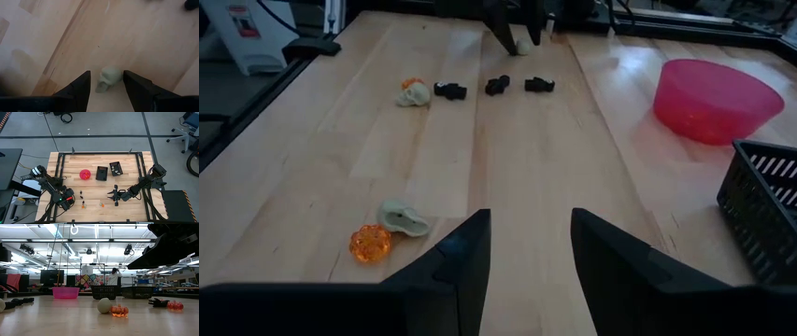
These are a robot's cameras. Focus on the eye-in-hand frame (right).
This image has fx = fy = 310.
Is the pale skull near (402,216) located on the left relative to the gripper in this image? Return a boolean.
true

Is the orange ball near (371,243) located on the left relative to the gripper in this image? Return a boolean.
true

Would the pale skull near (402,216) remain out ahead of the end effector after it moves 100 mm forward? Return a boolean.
false

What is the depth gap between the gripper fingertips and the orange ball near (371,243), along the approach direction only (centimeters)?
about 6.0 cm

